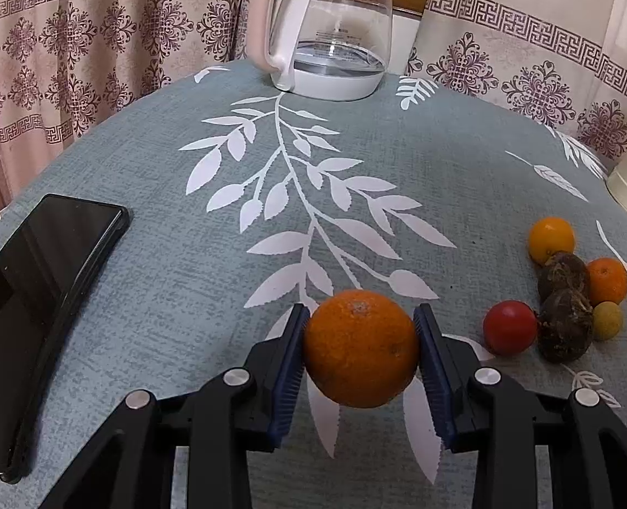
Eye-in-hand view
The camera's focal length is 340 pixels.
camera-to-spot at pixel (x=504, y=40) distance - 16.2 inches
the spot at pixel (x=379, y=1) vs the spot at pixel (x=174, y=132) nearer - the spot at pixel (x=174, y=132)
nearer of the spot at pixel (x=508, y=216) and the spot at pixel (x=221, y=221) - the spot at pixel (x=221, y=221)
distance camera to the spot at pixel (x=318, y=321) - 4.1 inches
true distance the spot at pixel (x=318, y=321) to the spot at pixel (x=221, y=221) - 4.4 inches
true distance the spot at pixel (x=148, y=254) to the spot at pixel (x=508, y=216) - 10.1 inches
